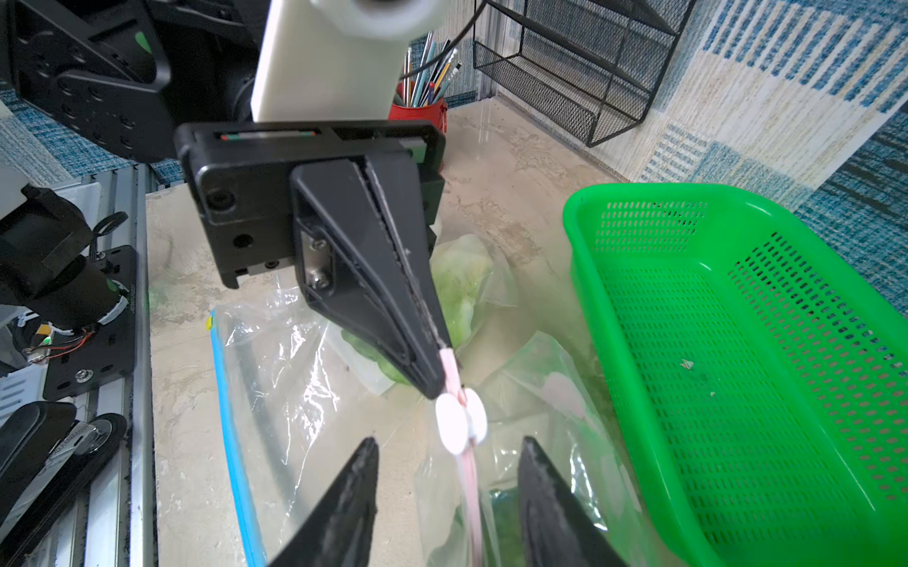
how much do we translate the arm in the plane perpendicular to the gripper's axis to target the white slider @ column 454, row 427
0.0 in to the right / 0.3 in up
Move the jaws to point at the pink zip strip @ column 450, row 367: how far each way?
0.0 in to the left / 0.7 in up
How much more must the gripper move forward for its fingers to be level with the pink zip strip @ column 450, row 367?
0.7 in
